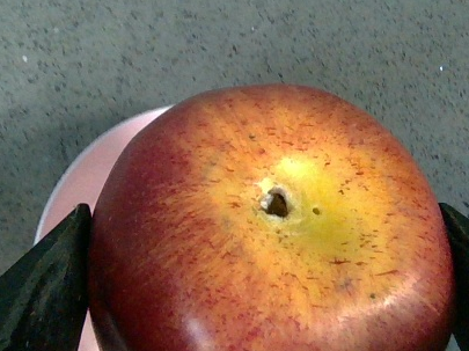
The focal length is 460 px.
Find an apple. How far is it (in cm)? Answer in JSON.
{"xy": [270, 257], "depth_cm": 7.5}
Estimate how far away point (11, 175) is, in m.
0.189
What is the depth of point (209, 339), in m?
0.070
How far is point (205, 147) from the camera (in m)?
0.085
